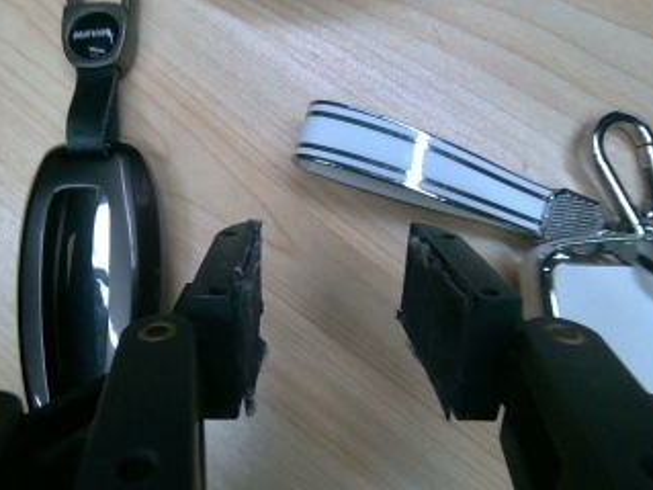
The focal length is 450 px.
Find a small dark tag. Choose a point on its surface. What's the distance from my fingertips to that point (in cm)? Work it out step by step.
Where the fingertips would meet: pixel (333, 269), depth: about 11.2 cm
Small dark tag: pixel (95, 35), depth: about 13.3 cm
Forward = object depth - fingertip depth = 13.3 - 11.2 = 2.1 cm
Right of the fingertips: about -7.0 cm
Down from the fingertips: about -6.9 cm
Straight-line distance = sqrt(forward^2 + right^2 + down^2) = sqrt(2.1^2 + (-7.0)^2 + (-6.9)^2) = 10.1 cm
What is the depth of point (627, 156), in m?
0.135
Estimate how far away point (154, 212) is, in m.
0.128
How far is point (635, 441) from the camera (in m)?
0.049
